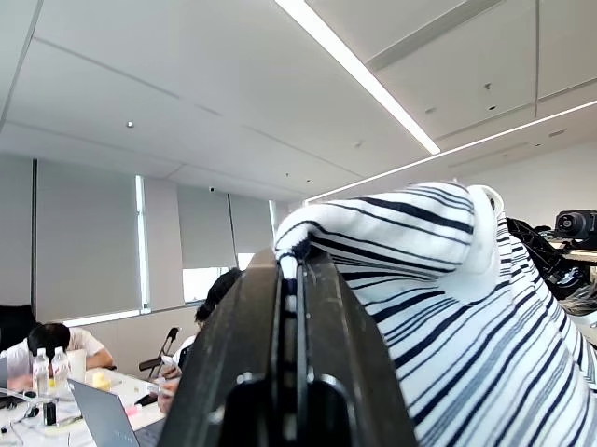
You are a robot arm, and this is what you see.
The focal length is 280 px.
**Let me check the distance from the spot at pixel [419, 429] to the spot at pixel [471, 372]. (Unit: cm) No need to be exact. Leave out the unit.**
3

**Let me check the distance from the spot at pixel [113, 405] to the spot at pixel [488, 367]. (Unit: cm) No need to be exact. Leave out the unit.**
76

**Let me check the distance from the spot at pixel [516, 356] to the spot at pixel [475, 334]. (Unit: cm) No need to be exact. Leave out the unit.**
2

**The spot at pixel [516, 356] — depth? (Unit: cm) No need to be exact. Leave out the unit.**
12

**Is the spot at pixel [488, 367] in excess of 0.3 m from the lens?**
No

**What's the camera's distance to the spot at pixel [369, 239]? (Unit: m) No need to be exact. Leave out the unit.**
0.10

